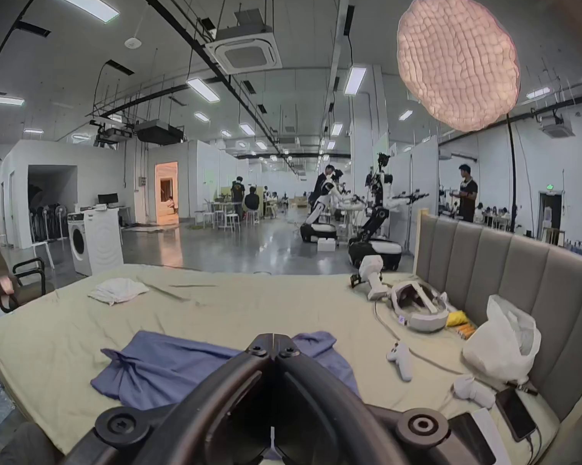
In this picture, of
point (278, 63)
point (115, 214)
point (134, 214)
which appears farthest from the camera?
point (134, 214)

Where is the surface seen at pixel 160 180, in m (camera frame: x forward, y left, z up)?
(6.939, 4.757, 1.978)

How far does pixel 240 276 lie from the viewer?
115.8cm

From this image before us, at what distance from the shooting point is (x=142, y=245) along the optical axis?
3937mm

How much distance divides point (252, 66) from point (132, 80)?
5.214 meters

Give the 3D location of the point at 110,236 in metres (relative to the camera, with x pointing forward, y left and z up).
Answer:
(2.228, 2.367, -0.026)

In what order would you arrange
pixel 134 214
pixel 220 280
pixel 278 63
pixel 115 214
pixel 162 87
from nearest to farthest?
1. pixel 220 280
2. pixel 115 214
3. pixel 278 63
4. pixel 162 87
5. pixel 134 214

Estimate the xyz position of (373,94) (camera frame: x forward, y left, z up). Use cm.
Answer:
(549.5, -254.6, 417.7)

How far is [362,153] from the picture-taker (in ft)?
19.139

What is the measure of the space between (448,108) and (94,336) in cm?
200.4

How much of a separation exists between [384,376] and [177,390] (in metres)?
0.506

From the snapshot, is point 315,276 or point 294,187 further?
point 294,187

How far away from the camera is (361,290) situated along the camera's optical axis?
3.235 feet

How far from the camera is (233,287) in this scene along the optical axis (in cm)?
100.9

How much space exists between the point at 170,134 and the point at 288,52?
4548 mm

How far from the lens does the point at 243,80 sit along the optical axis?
6.248m

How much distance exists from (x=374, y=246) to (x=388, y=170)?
3.395ft

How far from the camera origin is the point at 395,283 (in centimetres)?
103.7

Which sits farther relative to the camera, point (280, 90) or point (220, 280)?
point (280, 90)

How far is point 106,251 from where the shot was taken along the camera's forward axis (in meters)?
2.154

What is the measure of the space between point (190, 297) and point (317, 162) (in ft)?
24.031

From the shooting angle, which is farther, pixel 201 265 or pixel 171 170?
pixel 171 170

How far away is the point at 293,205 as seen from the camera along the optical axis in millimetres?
7226
